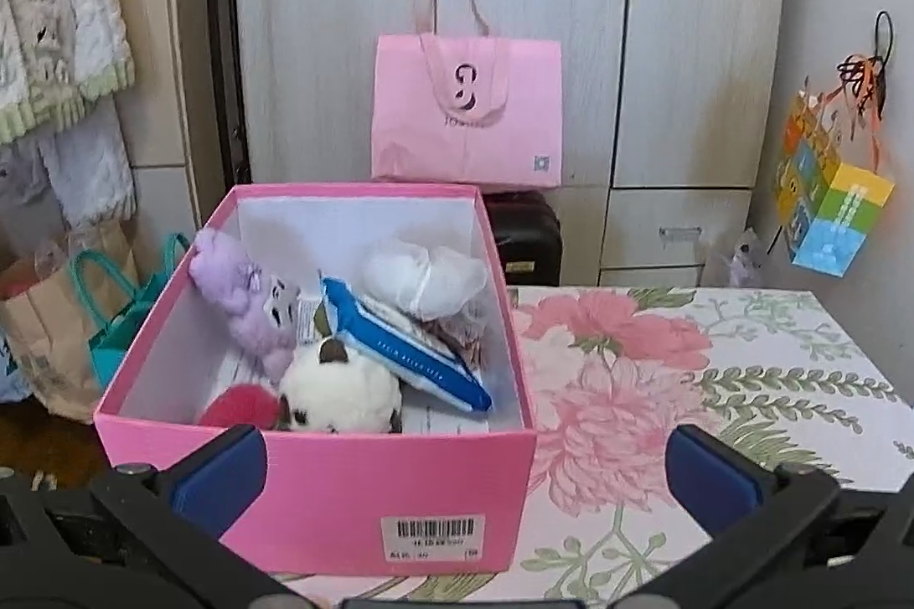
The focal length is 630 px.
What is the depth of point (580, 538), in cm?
33.5
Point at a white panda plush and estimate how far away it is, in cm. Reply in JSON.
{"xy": [333, 389], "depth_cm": 35.0}
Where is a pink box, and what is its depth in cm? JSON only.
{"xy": [328, 494], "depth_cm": 26.8}
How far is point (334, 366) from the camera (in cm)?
35.7
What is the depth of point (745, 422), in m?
0.421
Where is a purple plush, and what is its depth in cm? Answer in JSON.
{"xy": [259, 306], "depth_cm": 40.9}
